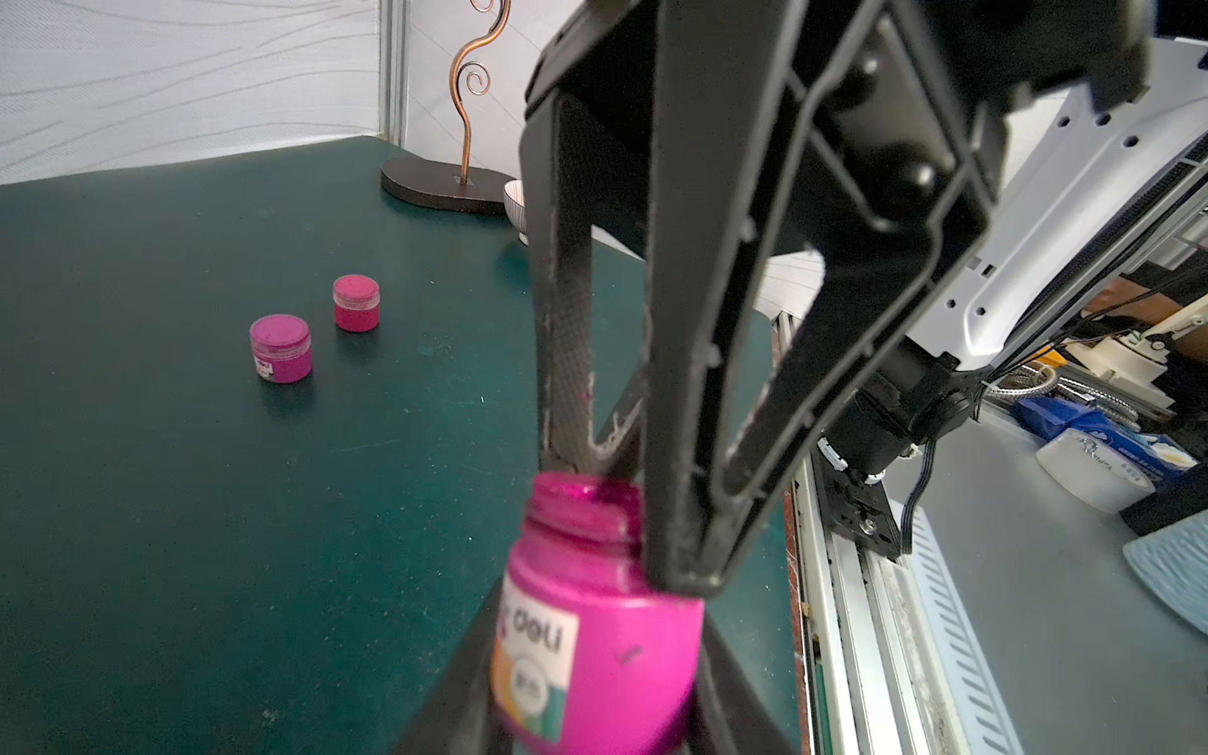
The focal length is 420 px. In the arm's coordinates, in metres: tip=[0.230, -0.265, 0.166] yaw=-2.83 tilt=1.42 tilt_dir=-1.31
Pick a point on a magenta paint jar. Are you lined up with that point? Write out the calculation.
Magenta paint jar: at (607, 647)
Where the gripper would land if it went straight down: (597, 604)
Offset right in the picture ~ -0.008 m, ignoring height (the point only appears right of the landing spot because of the viewpoint)
Offset up in the picture ~ -0.022 m
Picture right, in the arm's axes = (cos(yaw), sin(yaw)) = (cos(-2.83), sin(-2.83)) = (-0.952, -0.307)
Picture up, in the arm's axes = (-sin(yaw), cos(yaw)) = (0.307, -0.952)
Move = offset right * picture right + offset up * picture up = -0.008 * (-0.952, -0.307) + (-0.022) * (0.307, -0.952) = (0.001, 0.023) m
Goal = tip + move = (0.230, -0.265) + (0.001, 0.023) = (0.231, -0.242) m
Length of the move = sqrt(0.001**2 + 0.023**2) = 0.023 m
Lined up (within 0.02 m)? 0.023 >= 0.02, so no
